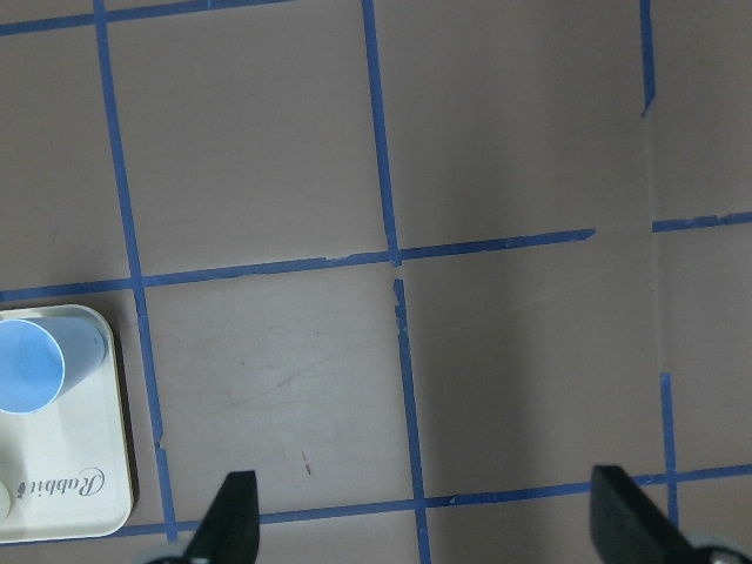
* **the IKEA cup at pixel (42, 370) separation from fingertips:** 45 centimeters
